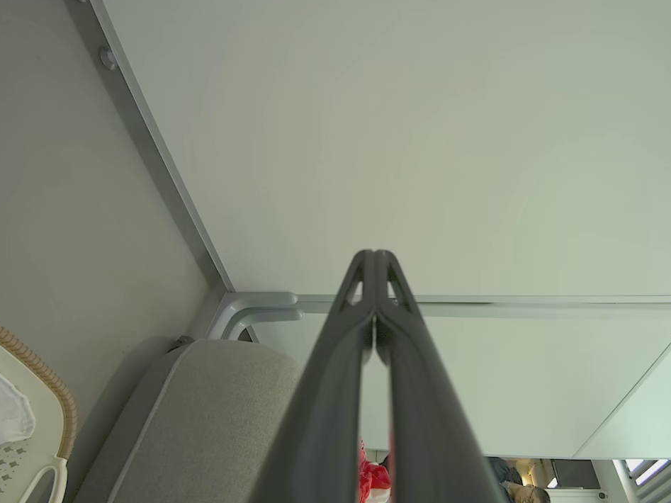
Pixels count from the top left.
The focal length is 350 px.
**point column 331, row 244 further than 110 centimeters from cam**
nope

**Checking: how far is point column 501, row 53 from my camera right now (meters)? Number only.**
0.49

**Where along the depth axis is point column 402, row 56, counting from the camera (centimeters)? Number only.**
52

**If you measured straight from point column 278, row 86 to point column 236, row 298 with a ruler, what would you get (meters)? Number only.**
0.52

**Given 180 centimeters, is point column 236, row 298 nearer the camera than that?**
yep

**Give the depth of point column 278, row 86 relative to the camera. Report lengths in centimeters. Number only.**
57

